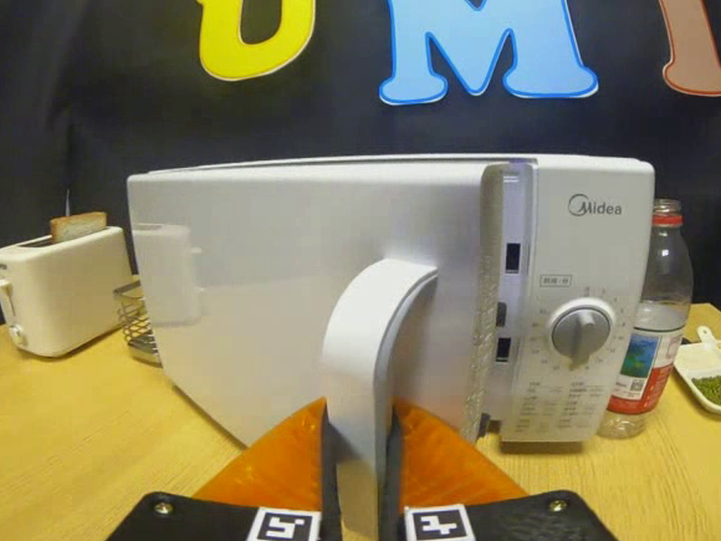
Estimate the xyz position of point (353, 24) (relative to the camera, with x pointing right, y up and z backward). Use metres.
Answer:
(-0.012, 0.474, -0.568)

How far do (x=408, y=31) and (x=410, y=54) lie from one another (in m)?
0.05

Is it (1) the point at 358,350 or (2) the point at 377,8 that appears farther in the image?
(2) the point at 377,8

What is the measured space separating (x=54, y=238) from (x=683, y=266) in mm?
692

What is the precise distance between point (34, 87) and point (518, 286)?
3.836ft

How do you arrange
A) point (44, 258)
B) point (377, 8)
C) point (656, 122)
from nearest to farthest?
point (44, 258) → point (656, 122) → point (377, 8)

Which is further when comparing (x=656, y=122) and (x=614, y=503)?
(x=656, y=122)

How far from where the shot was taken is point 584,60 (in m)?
0.47

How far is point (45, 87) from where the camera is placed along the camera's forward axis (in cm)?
71.4

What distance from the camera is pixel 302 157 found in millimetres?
673

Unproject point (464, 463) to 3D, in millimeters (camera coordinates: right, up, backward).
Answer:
(28, -60, -96)

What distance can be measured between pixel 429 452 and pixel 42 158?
113.5cm

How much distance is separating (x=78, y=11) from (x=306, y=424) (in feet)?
4.33

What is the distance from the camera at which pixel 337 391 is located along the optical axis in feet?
0.39

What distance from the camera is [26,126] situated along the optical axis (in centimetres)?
70.1

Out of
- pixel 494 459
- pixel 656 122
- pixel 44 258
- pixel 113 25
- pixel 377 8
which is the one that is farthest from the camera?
pixel 113 25

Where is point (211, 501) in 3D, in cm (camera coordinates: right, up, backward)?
(-3.2, -5.8, -7.0)

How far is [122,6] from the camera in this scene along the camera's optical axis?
27.40 inches

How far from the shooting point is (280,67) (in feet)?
2.08

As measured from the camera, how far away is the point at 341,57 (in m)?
0.59

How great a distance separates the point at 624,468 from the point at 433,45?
668 millimetres

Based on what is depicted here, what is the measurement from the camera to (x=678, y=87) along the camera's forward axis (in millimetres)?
423
